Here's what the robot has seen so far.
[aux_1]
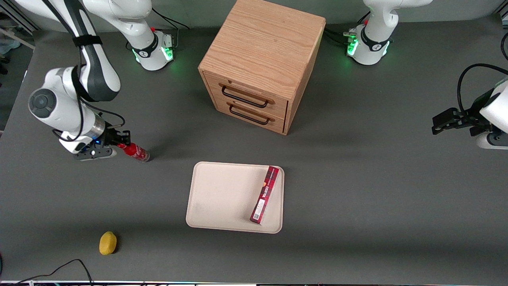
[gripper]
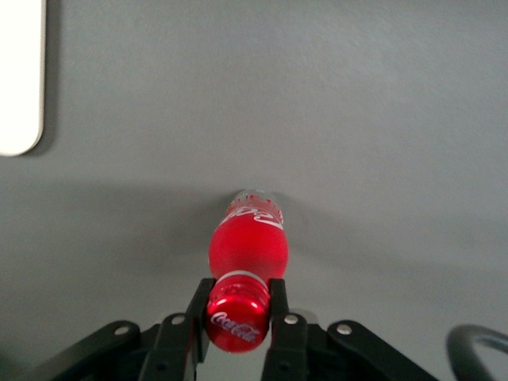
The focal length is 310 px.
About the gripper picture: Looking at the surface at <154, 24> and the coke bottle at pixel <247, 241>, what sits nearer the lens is the coke bottle at pixel <247, 241>.
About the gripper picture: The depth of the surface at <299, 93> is 305 millimetres.
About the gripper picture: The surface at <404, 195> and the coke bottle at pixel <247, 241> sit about 237 millimetres from each other.
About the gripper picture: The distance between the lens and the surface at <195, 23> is 291 millimetres.
